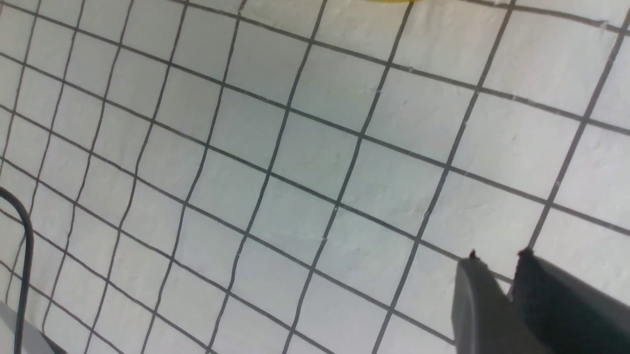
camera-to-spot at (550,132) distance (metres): 0.20
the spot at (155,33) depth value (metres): 0.30
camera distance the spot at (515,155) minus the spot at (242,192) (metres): -0.06
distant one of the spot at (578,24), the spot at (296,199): spot at (296,199)
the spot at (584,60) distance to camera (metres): 0.20
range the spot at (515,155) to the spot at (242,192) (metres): 0.15
